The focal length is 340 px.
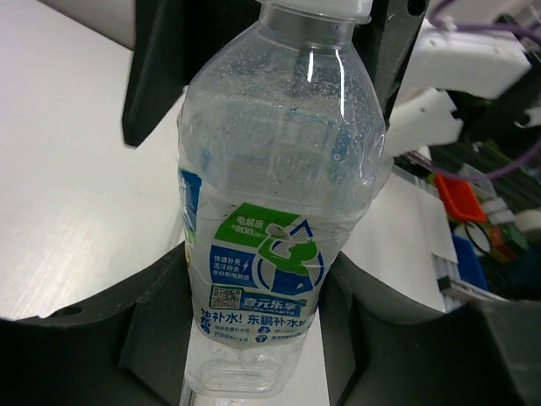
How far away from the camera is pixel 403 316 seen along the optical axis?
0.066 meters

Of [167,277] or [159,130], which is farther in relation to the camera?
[159,130]

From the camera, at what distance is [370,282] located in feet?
0.311

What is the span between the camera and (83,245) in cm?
42.2

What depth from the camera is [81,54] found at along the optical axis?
1.897 feet

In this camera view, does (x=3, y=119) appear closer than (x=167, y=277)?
No

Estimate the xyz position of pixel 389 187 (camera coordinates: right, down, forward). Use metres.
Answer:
(0.316, -0.042, 0.907)

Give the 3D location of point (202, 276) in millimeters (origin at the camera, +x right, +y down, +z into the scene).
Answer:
(-23, 25, 117)

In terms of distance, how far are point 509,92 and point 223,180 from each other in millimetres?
417

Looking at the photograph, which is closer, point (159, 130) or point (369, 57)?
point (369, 57)

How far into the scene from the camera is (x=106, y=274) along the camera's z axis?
41.8 centimetres

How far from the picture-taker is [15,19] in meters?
0.545

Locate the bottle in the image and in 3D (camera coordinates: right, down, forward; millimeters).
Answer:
(276, 188), at (2, -4, 97)

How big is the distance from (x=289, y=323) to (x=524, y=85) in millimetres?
402

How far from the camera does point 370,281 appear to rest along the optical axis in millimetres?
97

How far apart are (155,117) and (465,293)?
2.866 feet

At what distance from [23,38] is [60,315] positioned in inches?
25.22

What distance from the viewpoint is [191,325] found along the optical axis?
5.25 inches
